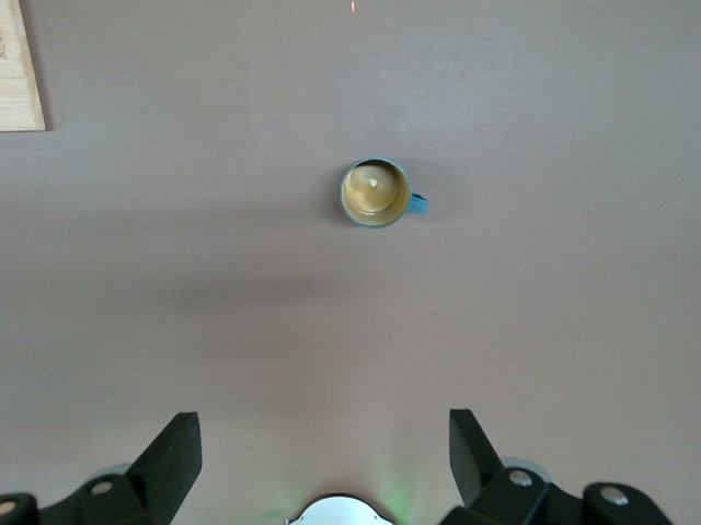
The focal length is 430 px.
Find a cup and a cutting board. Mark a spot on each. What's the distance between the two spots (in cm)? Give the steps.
Cup: at (376, 191), depth ≈ 57.9 cm
Cutting board: at (20, 106), depth ≈ 56.0 cm
Gap across the image ≈ 48.8 cm
Depth gap = 57.9 − 56.0 = 1.9 cm
Total distance = √(gap across the image² + depth gap²) = √(48.8² + 1.9²) = 48.8 cm
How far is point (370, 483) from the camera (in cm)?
71.0
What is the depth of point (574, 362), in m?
0.64
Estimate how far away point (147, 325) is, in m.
0.64
